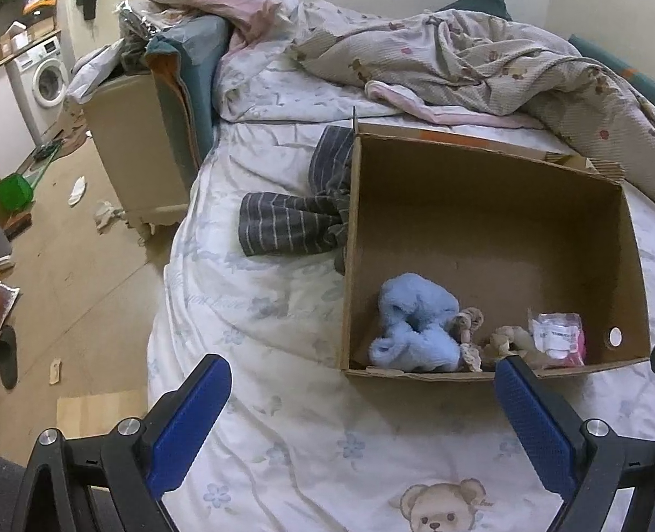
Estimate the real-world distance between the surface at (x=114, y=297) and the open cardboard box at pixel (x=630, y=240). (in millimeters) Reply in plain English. Straight-line distance, the surface at (x=114, y=297) to the open cardboard box at pixel (x=630, y=240): 1208 mm.
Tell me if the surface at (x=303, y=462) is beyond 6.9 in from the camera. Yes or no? Yes.
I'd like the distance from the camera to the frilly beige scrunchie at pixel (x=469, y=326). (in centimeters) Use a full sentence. From where the picture was taken, the frilly beige scrunchie at pixel (x=469, y=326) is about 24.4 cm away.
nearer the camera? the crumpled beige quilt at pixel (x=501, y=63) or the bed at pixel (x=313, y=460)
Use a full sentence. Out of the crumpled beige quilt at pixel (x=501, y=63) and the bed at pixel (x=313, y=460), closest to the camera is the bed.
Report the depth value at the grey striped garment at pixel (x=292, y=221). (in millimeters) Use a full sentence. The distance from the camera to the grey striped garment at pixel (x=292, y=221) is 372 mm.
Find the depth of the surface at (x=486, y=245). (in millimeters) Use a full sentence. From the lens, the surface at (x=486, y=245) is about 324 mm away.
